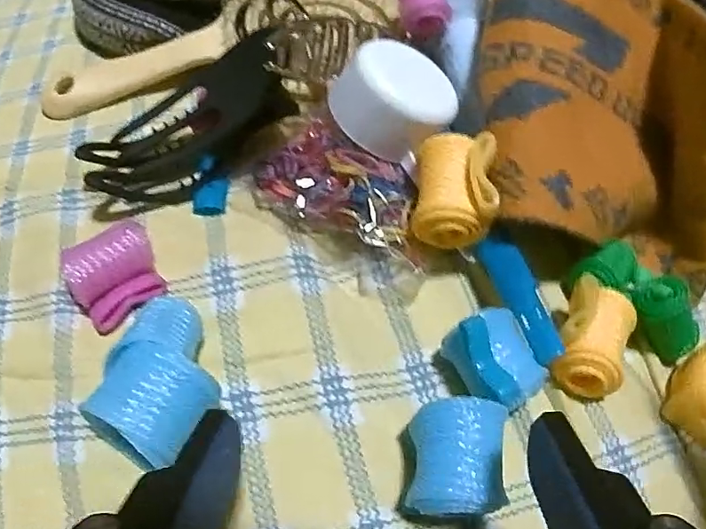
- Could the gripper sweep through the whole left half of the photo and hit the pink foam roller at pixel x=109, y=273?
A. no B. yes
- B.
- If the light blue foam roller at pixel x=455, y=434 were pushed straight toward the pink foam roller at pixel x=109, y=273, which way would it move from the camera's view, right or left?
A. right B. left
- B.
